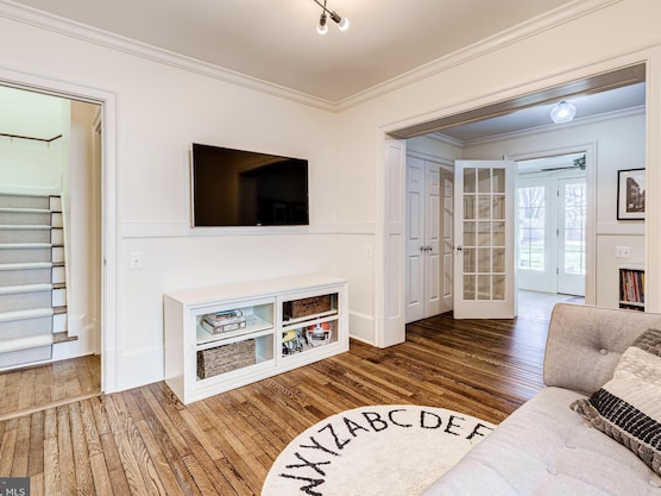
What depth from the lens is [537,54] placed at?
7.51ft

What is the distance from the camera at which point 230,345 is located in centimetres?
259

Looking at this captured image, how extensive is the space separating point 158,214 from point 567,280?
654 cm

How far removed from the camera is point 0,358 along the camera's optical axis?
2.76 meters

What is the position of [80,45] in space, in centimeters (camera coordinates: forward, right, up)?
(232, -165, 133)

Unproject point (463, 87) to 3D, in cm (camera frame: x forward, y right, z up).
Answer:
(266, 100, 121)

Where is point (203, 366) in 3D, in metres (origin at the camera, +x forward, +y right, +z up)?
(2.46, -0.89, -0.84)

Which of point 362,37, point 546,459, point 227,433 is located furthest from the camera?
point 362,37

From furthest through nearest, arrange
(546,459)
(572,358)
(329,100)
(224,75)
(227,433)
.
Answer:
(329,100)
(224,75)
(227,433)
(572,358)
(546,459)

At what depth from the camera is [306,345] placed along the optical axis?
3129 millimetres

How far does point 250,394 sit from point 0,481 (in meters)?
1.29

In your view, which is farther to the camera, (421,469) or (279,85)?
(279,85)

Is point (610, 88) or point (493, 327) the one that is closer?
point (610, 88)

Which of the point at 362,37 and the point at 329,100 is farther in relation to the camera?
the point at 329,100

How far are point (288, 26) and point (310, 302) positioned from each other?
2082 mm

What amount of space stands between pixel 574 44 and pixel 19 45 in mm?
3349

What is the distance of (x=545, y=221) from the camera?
641cm

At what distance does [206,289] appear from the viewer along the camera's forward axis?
111 inches

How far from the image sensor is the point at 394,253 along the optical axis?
137 inches

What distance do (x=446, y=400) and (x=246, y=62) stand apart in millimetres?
2929

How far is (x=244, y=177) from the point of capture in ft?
9.70

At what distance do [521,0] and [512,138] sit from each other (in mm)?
2955

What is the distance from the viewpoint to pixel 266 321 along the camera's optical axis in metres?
2.86
